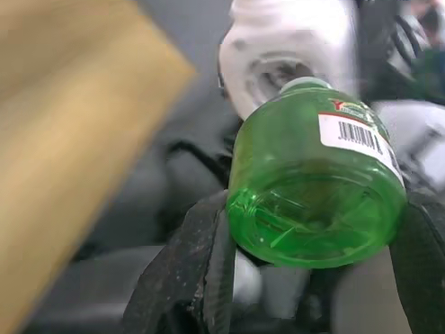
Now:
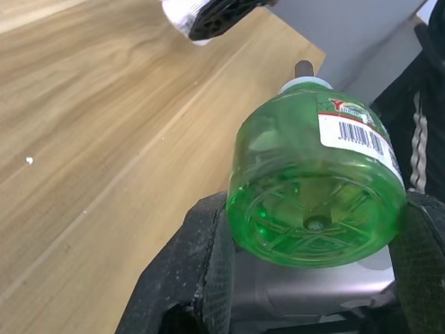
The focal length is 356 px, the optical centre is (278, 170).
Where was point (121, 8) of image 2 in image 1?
out of view
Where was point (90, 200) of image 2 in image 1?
out of view
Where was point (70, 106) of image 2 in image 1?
out of view
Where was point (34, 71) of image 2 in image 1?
out of view
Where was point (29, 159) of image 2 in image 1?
out of view
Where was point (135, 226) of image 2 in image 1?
out of view
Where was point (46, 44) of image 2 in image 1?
out of view
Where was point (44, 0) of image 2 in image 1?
out of view
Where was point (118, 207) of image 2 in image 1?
out of view
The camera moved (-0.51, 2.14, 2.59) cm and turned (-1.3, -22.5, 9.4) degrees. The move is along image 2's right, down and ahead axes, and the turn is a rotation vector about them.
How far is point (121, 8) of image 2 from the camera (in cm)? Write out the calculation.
Same point in image 1: out of view, so can't triangulate
Depth ≈ 37.1 cm
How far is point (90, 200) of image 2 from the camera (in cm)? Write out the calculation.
Same point in image 1: out of view, so can't triangulate
Depth ≈ 24.5 cm
